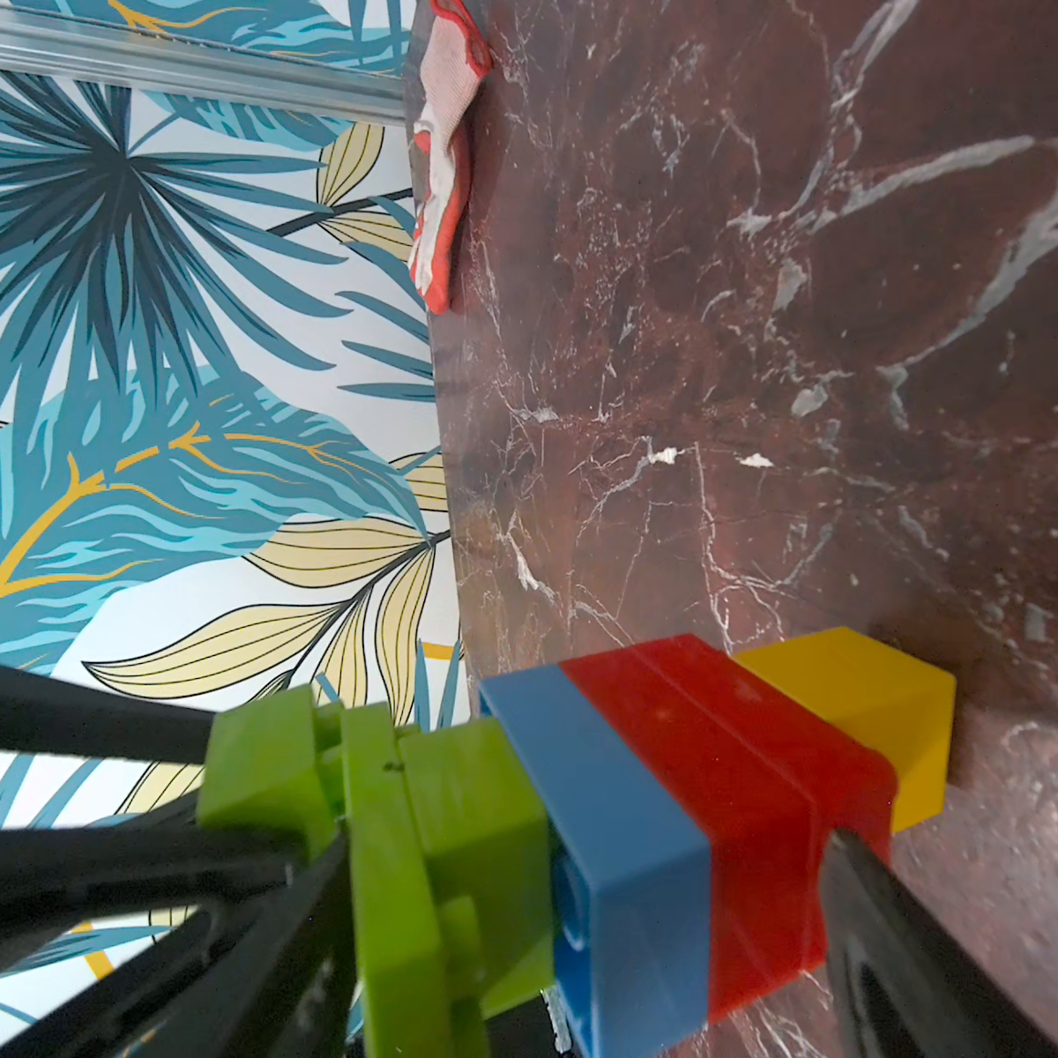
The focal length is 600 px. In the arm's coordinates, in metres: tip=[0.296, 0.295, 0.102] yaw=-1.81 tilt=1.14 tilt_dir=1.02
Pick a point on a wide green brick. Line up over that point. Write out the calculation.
Wide green brick: at (391, 878)
Where the gripper would land: (595, 859)
Offset right in the picture ≈ -0.002 m
Offset up in the picture ≈ 0.006 m (measured in the arm's xy plane; from this camera angle, the point appears below the landing spot)
Picture right, in the arm's axes = (cos(yaw), sin(yaw)) = (cos(-1.81), sin(-1.81)) = (-0.237, -0.972)
Picture up, in the arm's axes = (-sin(yaw), cos(yaw)) = (0.972, -0.237)
Move = offset right × picture right + offset up × picture up = -0.002 × (-0.237, -0.972) + 0.006 × (0.972, -0.237) = (0.006, 0.001) m
Goal = tip + move = (0.296, 0.295) + (0.006, 0.001) = (0.302, 0.296) m
Length of the move = √(0.006² + 0.001²) = 0.006 m
Already lined up (within 0.02 m)? 0.006 < 0.02, so yes
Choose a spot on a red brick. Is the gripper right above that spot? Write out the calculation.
Red brick: at (759, 823)
Where the gripper would land: (595, 859)
Offset right in the picture ≈ 0.012 m
Offset up in the picture ≈ 0.007 m
Picture right, in the arm's axes = (cos(yaw), sin(yaw)) = (cos(-1.81), sin(-1.81)) = (-0.237, -0.972)
Picture up, in the arm's axes = (-sin(yaw), cos(yaw)) = (0.972, -0.237)
Move = offset right × picture right + offset up × picture up = 0.012 × (-0.237, -0.972) + 0.007 × (0.972, -0.237) = (0.004, -0.013) m
Goal = tip + move = (0.296, 0.295) + (0.004, -0.013) = (0.300, 0.282) m
Length of the move = √(0.004² + (-0.013)²) = 0.014 m
Lined up (within 0.02 m)? 0.014 < 0.02, so yes
